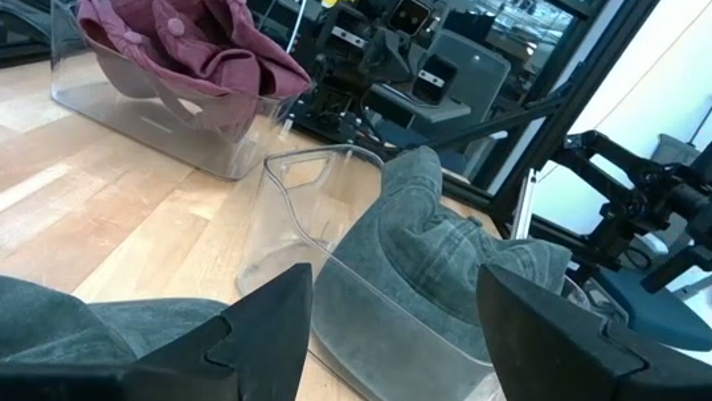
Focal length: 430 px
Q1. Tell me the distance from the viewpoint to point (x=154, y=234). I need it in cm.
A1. 36 cm

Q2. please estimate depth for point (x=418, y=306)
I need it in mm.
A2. 316 mm

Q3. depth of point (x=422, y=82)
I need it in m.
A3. 0.62 m

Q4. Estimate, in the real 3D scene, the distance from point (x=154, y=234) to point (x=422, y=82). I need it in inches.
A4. 17 in

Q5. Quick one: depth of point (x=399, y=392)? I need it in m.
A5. 0.31 m

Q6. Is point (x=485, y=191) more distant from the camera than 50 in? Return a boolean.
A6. False

